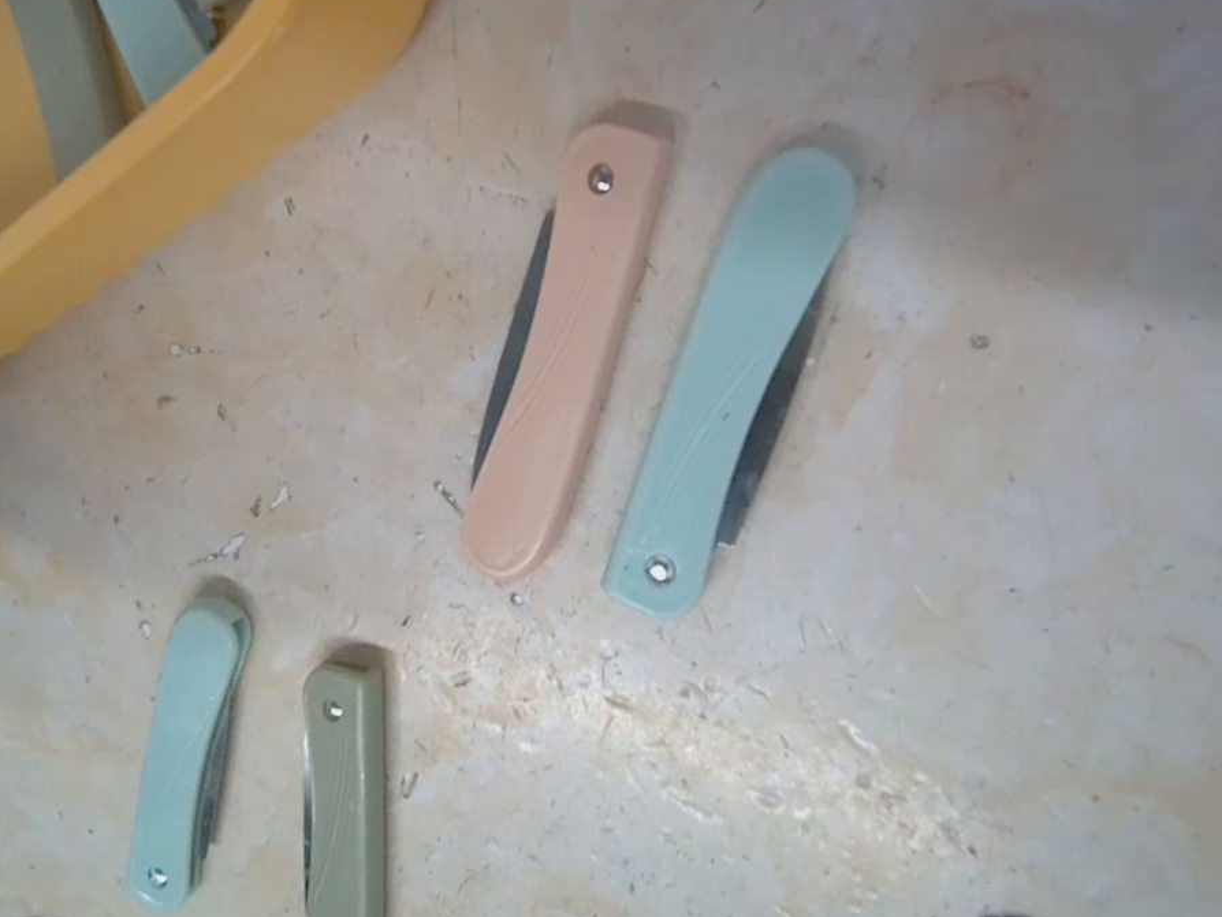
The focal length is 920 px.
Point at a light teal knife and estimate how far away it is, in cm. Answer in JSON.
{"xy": [741, 357], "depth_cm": 18.9}
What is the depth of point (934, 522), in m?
0.19
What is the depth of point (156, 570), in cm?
26.4
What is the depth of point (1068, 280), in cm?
17.3
